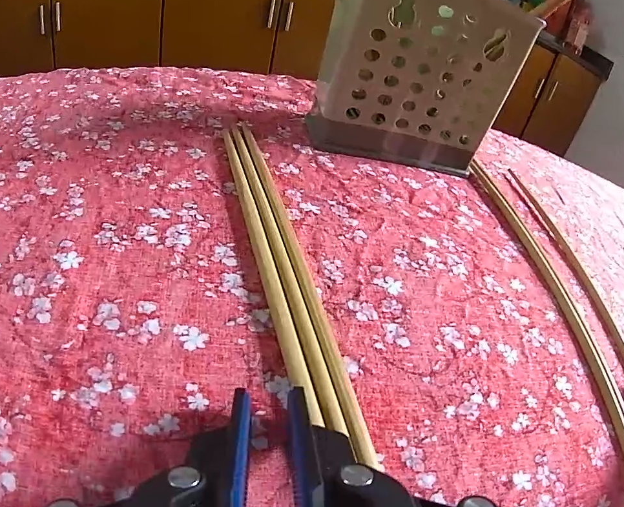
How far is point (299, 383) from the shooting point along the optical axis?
13.3 centimetres

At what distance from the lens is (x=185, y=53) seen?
119.3 centimetres

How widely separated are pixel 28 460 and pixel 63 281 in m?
0.078

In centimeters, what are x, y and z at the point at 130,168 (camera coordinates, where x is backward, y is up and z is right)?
(-21.1, 5.2, -10.4)

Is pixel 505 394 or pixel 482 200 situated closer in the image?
pixel 505 394

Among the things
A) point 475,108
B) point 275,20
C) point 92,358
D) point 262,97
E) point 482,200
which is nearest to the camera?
point 92,358

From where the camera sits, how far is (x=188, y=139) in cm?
24.6

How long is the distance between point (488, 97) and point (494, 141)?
6.48 inches

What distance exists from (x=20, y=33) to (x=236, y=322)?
1.465m

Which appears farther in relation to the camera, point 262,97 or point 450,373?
point 262,97

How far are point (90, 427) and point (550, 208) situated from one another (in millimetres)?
380

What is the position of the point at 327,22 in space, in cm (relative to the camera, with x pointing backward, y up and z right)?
(-121.2, 80.1, 7.4)

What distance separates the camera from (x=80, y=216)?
17.4 centimetres

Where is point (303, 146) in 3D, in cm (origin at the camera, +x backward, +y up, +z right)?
(-26.8, 7.4, -0.5)

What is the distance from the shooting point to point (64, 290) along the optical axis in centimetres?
14.1

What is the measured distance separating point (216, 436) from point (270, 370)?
5.3cm

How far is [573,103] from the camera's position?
1.542 m

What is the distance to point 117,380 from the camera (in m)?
0.121

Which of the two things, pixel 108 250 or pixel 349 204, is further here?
pixel 349 204

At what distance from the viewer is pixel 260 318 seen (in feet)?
0.513

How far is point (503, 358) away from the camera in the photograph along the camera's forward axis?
6.82 inches

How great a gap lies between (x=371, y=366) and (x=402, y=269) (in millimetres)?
63

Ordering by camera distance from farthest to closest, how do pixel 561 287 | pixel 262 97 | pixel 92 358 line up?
pixel 262 97 > pixel 561 287 > pixel 92 358
